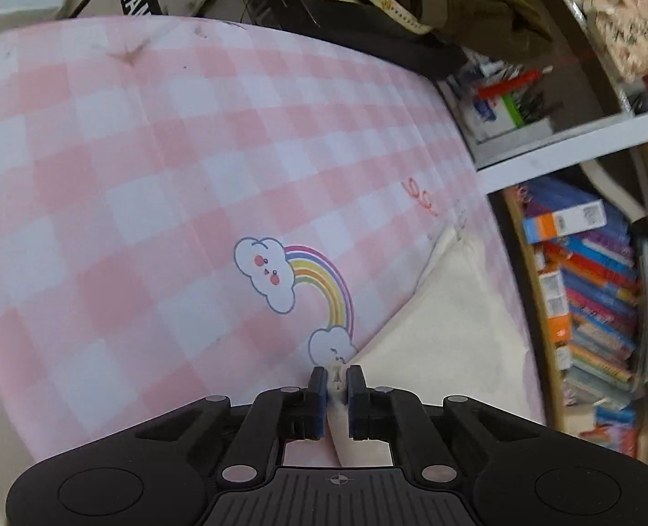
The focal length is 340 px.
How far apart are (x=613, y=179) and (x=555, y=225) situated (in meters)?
0.140

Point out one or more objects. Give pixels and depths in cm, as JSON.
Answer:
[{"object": "cream-white garment", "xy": [450, 337], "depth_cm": 25.2}, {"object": "pink checked table mat", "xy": [112, 182], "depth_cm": 12.0}]

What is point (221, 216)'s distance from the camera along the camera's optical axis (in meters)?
0.156

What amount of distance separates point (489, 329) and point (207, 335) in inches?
11.38

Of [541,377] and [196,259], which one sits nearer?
[196,259]

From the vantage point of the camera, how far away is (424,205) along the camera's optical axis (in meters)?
0.317

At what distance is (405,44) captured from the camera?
1.136ft

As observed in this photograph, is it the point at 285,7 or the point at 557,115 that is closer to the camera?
the point at 285,7

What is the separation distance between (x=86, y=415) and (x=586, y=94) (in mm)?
889

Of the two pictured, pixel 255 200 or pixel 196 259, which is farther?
pixel 255 200

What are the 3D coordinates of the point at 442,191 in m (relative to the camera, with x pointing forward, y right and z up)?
(0.362, 0.132, 0.082)

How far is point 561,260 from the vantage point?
52.7cm

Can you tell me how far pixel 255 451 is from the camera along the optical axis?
6.6 cm

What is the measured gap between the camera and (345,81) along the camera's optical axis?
10.81 inches

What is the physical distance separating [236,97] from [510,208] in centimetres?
49.0

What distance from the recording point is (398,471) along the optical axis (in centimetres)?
5.8

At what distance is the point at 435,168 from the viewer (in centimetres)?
36.8

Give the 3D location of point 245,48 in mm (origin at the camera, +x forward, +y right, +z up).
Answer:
(196, -54, 148)
